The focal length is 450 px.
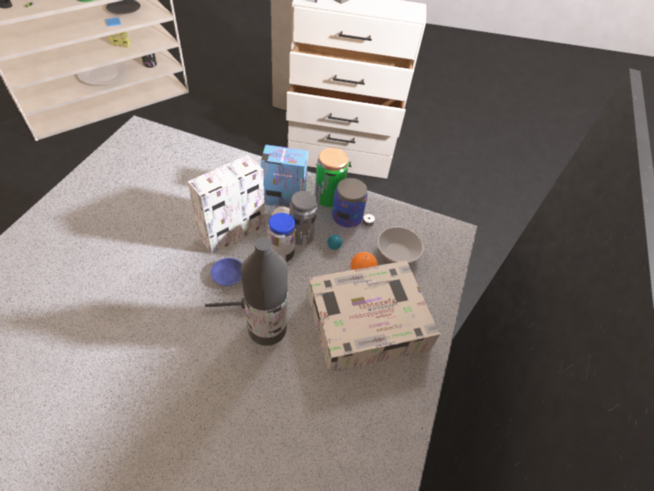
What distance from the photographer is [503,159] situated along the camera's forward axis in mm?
2524

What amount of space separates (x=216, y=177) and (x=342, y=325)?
0.44 meters

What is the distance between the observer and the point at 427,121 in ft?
8.82

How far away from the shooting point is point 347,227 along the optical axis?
4.030 ft

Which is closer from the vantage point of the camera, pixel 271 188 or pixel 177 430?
pixel 177 430

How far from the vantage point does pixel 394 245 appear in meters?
1.21

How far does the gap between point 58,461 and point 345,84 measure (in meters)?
1.68

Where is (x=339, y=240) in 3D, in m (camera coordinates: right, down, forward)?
(0.033, -0.014, 1.162)

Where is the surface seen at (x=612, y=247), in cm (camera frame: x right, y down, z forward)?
(42.9, 0.3, 67.9)

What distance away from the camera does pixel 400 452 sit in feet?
2.91

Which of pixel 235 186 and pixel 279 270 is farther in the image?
pixel 235 186

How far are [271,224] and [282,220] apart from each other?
30 mm

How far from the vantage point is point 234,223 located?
1.12 metres

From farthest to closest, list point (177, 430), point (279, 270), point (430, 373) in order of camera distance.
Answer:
point (430, 373) → point (177, 430) → point (279, 270)

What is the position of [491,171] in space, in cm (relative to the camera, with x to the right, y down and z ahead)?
(89.5, -40.2, 245.6)

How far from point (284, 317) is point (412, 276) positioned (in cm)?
31.6

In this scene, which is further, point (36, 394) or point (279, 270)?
point (36, 394)

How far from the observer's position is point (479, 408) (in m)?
1.08

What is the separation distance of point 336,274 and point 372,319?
137mm

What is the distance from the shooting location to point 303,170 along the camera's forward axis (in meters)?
1.15

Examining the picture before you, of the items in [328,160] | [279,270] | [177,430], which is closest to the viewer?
[279,270]

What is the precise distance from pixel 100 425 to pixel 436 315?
2.485ft

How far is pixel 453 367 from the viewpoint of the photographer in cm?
156.0
